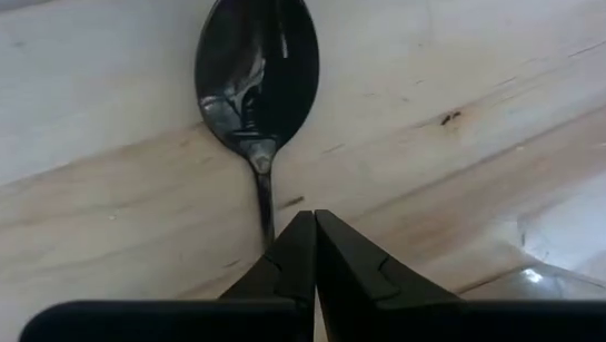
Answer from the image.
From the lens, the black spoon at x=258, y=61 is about 10.6 centimetres away.
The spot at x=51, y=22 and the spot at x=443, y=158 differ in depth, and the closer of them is the spot at x=51, y=22.
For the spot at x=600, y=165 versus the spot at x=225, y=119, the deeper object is the spot at x=600, y=165.
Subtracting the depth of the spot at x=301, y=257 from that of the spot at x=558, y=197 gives 11.2 centimetres.
